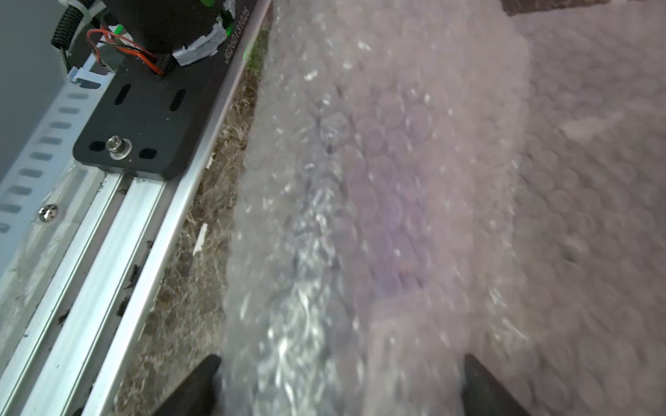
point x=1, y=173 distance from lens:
19.5 centimetres
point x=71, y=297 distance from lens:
16.1 centimetres
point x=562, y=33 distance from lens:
16.7 centimetres
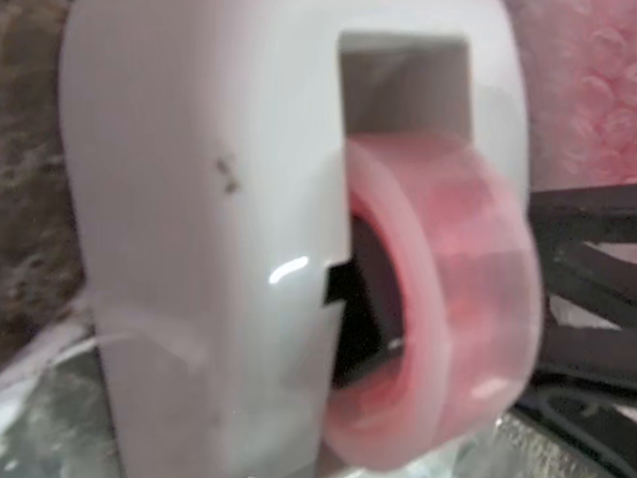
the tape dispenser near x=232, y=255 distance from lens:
8.1 centimetres
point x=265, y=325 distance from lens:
8.5 centimetres
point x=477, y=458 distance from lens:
17.5 centimetres
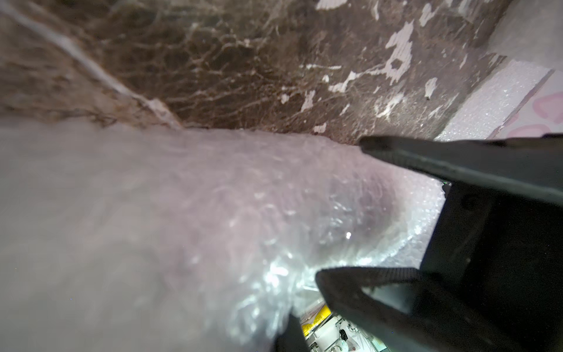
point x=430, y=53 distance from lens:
13.6 centimetres
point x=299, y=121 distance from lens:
11.1 centimetres
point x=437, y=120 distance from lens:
21.7 centimetres
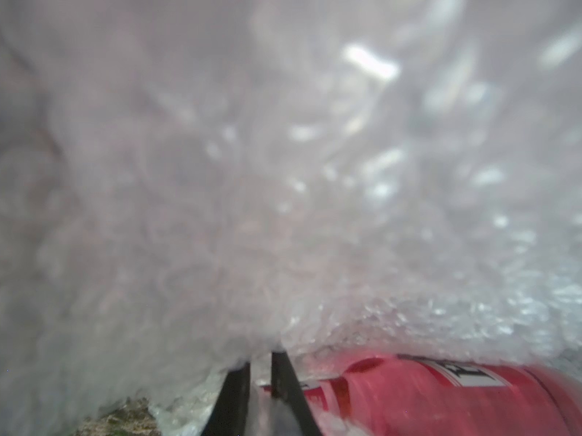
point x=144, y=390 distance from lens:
13.5 centimetres
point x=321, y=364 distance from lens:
15.4 centimetres
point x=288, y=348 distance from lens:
14.4 centimetres
